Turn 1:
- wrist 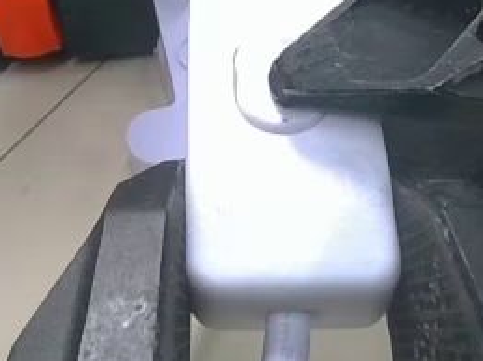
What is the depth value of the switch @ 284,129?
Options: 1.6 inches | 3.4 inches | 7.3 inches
3.4 inches
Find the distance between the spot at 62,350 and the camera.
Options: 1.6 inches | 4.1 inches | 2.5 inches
2.5 inches
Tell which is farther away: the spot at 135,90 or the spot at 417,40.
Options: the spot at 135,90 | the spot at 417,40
the spot at 135,90
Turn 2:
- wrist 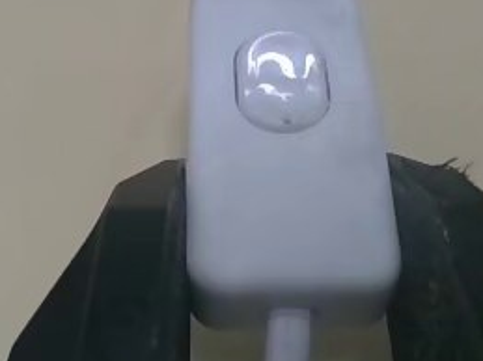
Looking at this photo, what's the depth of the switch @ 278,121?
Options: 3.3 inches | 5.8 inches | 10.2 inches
3.3 inches
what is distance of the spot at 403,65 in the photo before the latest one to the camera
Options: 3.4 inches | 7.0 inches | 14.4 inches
3.4 inches
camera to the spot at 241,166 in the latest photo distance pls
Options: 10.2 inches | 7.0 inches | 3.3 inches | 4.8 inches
3.3 inches
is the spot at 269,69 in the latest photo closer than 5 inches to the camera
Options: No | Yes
Yes
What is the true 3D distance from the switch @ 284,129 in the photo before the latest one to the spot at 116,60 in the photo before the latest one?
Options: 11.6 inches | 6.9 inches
11.6 inches
